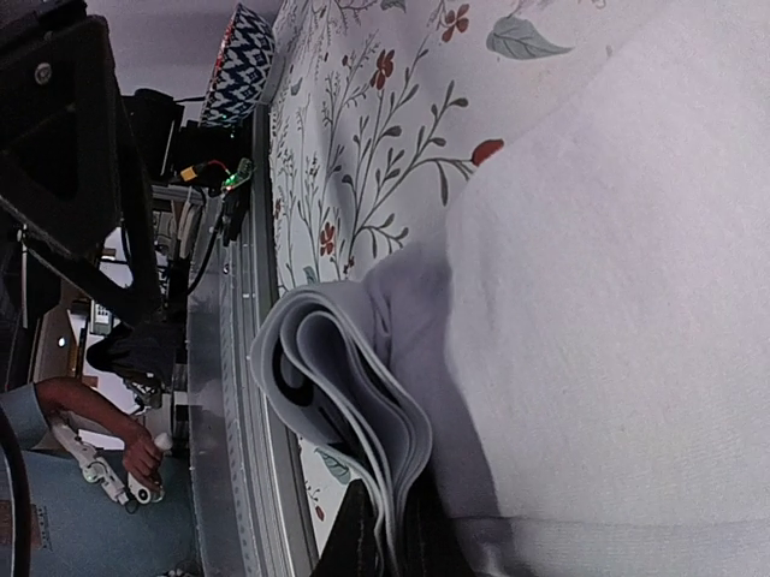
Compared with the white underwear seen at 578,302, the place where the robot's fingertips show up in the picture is lower.
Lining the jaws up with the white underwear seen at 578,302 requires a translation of 0.033 meters to the right and 0.056 meters up.
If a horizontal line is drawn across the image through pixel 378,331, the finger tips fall below it.
